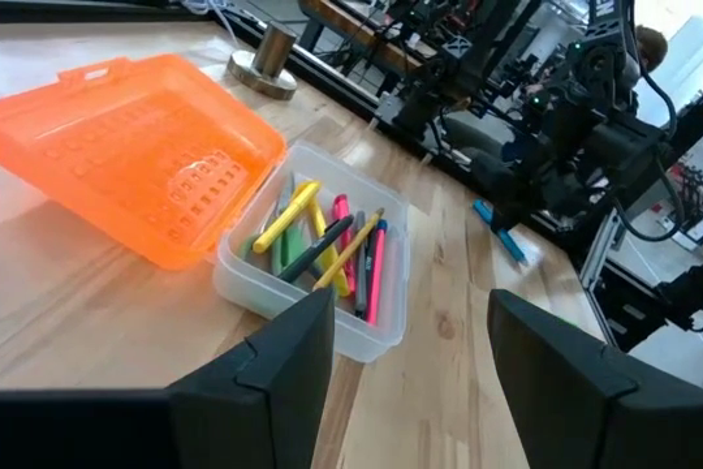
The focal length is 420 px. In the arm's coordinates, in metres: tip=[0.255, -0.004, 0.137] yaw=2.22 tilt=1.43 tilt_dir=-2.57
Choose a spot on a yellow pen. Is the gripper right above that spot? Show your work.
Yellow pen: pixel (302, 196)
Where the gripper would land: below the picture
Error right in the picture ≈ -0.027 m
Error up in the picture ≈ 0.257 m
Picture right, in the arm's axes = (cos(yaw), sin(yaw)) = (cos(2.22), sin(2.22)) = (-0.605, 0.797)
Picture up, in the arm's axes = (-sin(yaw), cos(yaw)) = (-0.797, -0.605)
Move = error right × picture right + error up × picture up = -0.027 × (-0.605, 0.797) + 0.257 × (-0.797, -0.605) = (-0.188, -0.177) m
Target = tip + move = (0.255, -0.004) + (-0.188, -0.177) = (0.067, -0.181) m
Distance to move = √((-0.188)² + (-0.177)²) = 0.258 m
Lined up (within 0.02 m)? 0.258 ≥ 0.02, so no
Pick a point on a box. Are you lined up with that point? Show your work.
Box: pixel (248, 285)
Where the gripper would land: below the picture
Error right in the picture ≈ -0.037 m
Error up in the picture ≈ 0.120 m
Picture right, in the arm's axes = (cos(yaw), sin(yaw)) = (cos(2.22), sin(2.22)) = (-0.605, 0.797)
Picture up, in the arm's axes = (-sin(yaw), cos(yaw)) = (-0.797, -0.605)
Move = error right × picture right + error up × picture up = -0.037 × (-0.605, 0.797) + 0.120 × (-0.797, -0.605) = (-0.073, -0.102) m
Target = tip + move = (0.255, -0.004) + (-0.073, -0.102) = (0.182, -0.106) m
Distance to move = √((-0.073)² + (-0.102)²) = 0.125 m
Lined up (within 0.02 m)? 0.125 ≥ 0.02, so no
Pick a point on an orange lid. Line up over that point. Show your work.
Orange lid: pixel (132, 138)
Where the gripper would land: below the picture
Error right in the picture ≈ -0.166 m
Error up in the picture ≈ 0.238 m
Picture right, in the arm's axes = (cos(yaw), sin(yaw)) = (cos(2.22), sin(2.22)) = (-0.605, 0.797)
Picture up, in the arm's axes = (-sin(yaw), cos(yaw)) = (-0.797, -0.605)
Move = error right × picture right + error up × picture up = -0.166 × (-0.605, 0.797) + 0.238 × (-0.797, -0.605) = (-0.089, -0.276) m
Target = tip + move = (0.255, -0.004) + (-0.089, -0.276) = (0.166, -0.280) m
Distance to move = √((-0.089)² + (-0.276)²) = 0.290 m
Lined up before moving (within 0.02 m)? 0.290 ≥ 0.02, so no
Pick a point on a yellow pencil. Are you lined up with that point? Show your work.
Yellow pencil: pixel (363, 233)
Where the gripper would land: below the picture
Error right in the picture ≈ 0.036 m
Error up in the picture ≈ 0.253 m
Picture right, in the arm's axes = (cos(yaw), sin(yaw)) = (cos(2.22), sin(2.22)) = (-0.605, 0.797)
Picture up, in the arm's axes = (-sin(yaw), cos(yaw)) = (-0.797, -0.605)
Move = error right × picture right + error up × picture up = 0.036 × (-0.605, 0.797) + 0.253 × (-0.797, -0.605) = (-0.223, -0.124) m
Target = tip + move = (0.255, -0.004) + (-0.223, -0.124) = (0.032, -0.128) m
Distance to move = √((-0.223)² + (-0.124)²) = 0.255 m
Lined up (within 0.02 m)? 0.255 ≥ 0.02, so no
